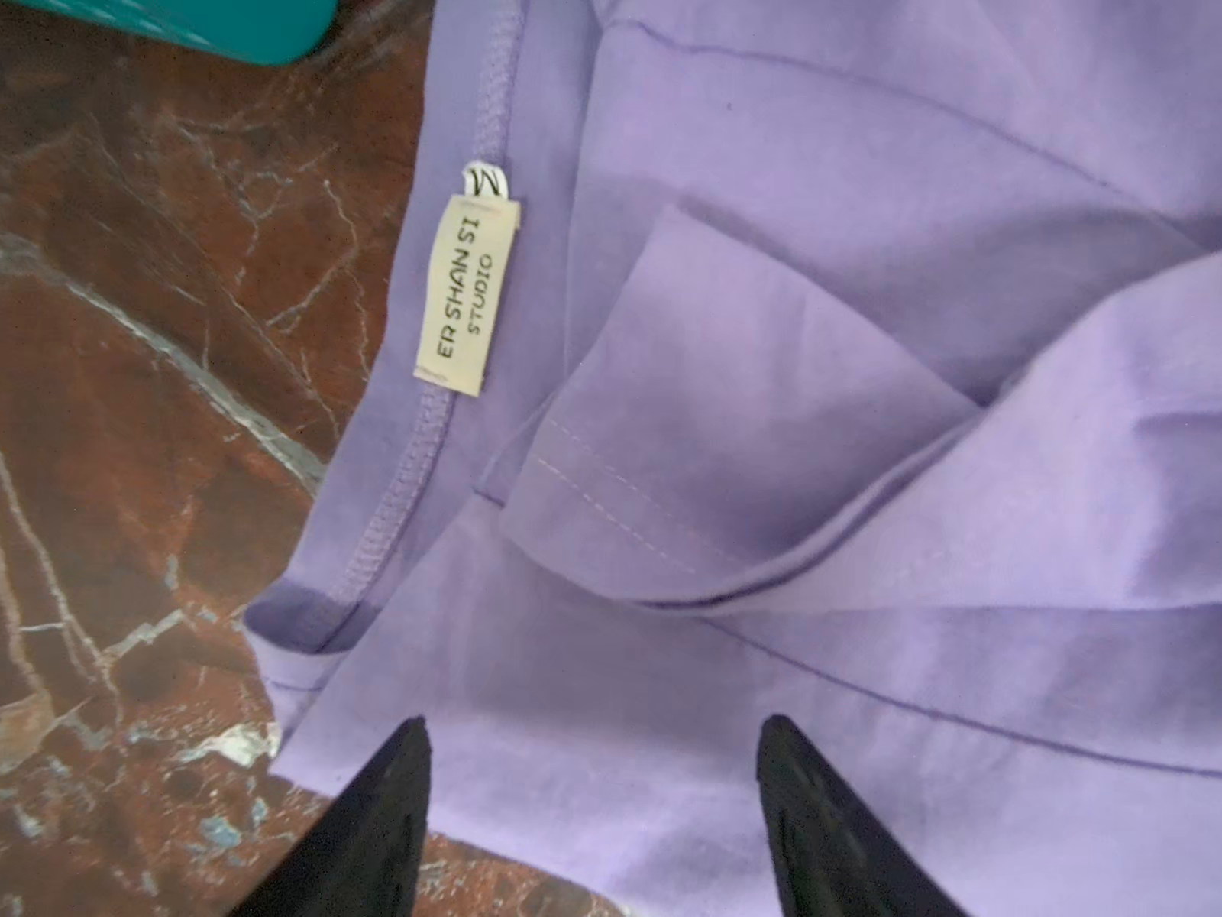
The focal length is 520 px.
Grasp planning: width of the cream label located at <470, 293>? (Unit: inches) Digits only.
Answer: 0.6
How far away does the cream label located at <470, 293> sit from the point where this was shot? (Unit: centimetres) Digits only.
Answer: 11.3
